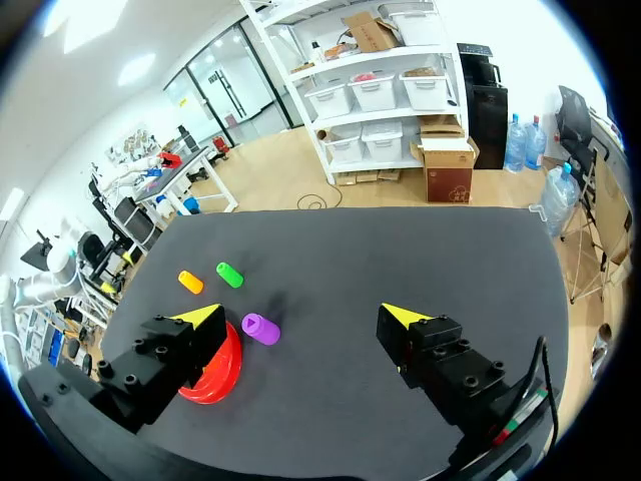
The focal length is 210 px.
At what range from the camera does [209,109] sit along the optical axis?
380.9 centimetres

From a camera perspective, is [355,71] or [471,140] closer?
[471,140]

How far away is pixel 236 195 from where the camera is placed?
2419 millimetres

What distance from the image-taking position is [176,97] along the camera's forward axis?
3.566m

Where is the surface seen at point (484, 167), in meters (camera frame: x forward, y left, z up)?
(1.217, -1.426, 0.539)

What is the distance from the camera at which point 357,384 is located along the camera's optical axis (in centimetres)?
21.0

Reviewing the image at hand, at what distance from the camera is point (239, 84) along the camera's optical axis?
349.7 centimetres

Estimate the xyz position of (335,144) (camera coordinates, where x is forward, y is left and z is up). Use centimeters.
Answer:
(155.1, -20.6, 70.0)

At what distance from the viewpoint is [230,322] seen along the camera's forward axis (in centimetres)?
34.3

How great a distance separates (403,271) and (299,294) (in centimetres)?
16.6

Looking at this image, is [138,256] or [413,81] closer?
[413,81]

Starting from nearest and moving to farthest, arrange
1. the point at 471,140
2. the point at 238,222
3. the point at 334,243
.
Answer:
the point at 334,243 → the point at 238,222 → the point at 471,140

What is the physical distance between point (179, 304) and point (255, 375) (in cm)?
28.9

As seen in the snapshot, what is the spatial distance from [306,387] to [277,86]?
446.5 centimetres

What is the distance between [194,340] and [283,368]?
237 mm

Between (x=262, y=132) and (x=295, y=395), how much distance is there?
4515 mm

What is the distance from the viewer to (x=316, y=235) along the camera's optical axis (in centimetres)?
40.5

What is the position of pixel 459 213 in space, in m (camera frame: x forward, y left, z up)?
(0.306, -0.267, 0.036)

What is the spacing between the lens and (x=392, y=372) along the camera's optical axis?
204 millimetres

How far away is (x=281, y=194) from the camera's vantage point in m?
2.034

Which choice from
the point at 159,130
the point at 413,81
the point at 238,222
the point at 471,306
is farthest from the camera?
the point at 159,130

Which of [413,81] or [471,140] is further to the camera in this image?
[471,140]

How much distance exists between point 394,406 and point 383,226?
287 mm
